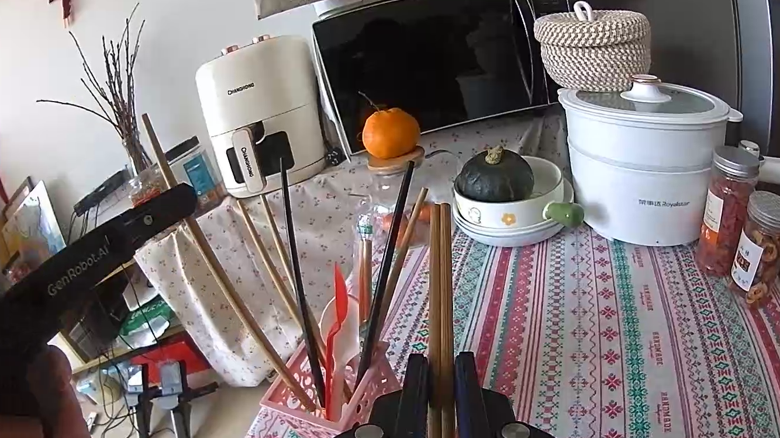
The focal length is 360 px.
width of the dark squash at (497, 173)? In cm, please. 9.6 centimeters, roughly.
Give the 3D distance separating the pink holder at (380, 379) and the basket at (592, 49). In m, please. Best guess: 0.432 meters.
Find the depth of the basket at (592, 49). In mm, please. About 355 millimeters from the camera.
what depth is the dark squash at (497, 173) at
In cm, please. Maybe 44.0 centimeters.
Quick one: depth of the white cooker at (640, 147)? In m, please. 0.327 meters, roughly.
